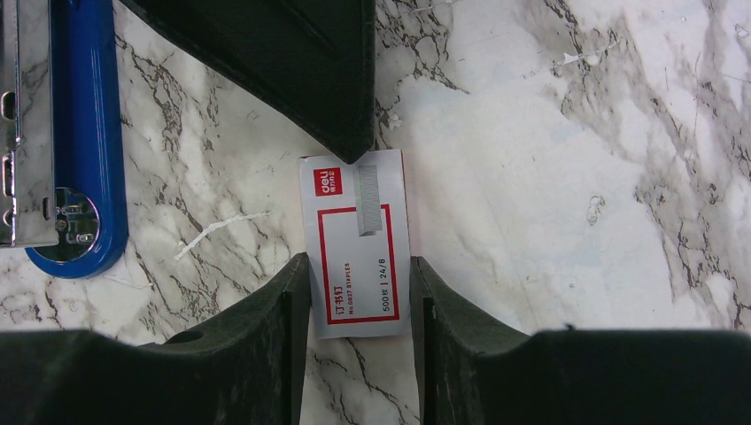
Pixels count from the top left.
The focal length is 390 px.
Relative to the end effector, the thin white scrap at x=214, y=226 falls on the left.
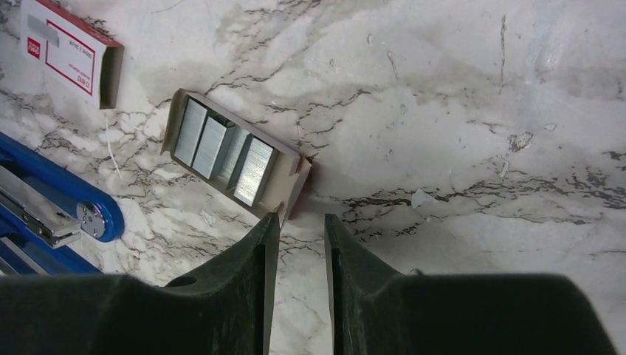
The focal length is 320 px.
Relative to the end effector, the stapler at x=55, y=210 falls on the left.
